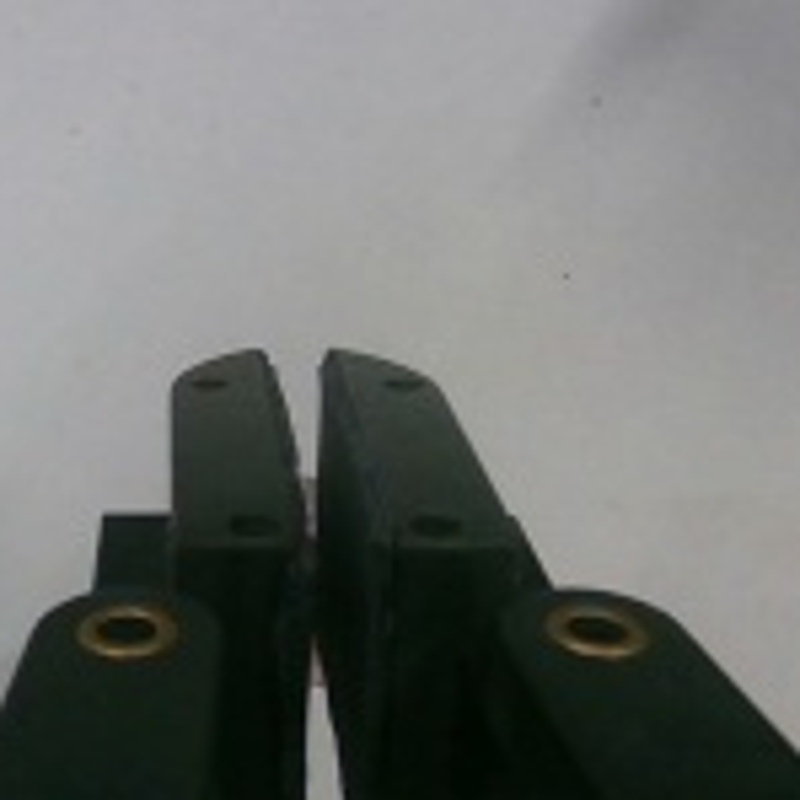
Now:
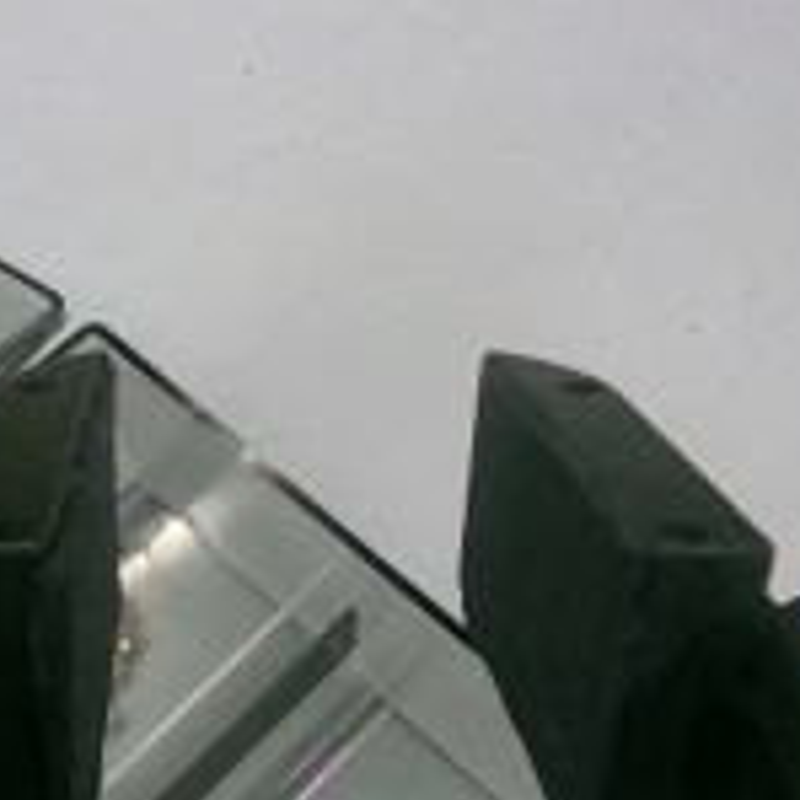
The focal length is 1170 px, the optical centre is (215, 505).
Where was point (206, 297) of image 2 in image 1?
out of view
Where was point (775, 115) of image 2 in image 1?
out of view
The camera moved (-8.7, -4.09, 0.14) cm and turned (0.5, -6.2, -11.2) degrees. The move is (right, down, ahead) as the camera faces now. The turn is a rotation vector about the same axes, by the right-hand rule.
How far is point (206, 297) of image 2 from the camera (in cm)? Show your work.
Same point in image 1: out of view, so can't triangulate
Depth: about 25.3 cm
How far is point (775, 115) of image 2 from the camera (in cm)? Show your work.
Same point in image 1: out of view, so can't triangulate
Depth: about 27.0 cm
